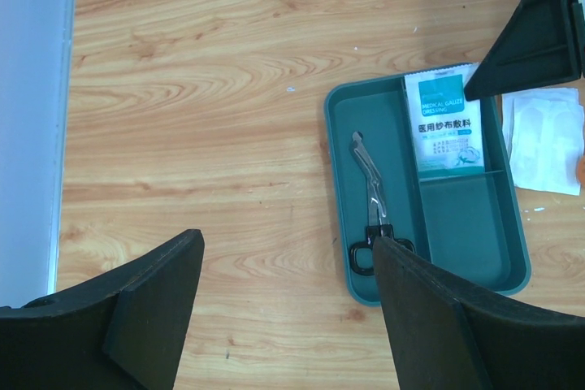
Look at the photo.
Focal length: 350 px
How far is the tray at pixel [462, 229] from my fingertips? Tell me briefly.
Around 249 millimeters to the tray at pixel [462, 229].
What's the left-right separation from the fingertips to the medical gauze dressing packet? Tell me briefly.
Close to 142 millimeters to the right.
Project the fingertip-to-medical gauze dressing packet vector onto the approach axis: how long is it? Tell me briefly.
Approximately 184 millimeters.
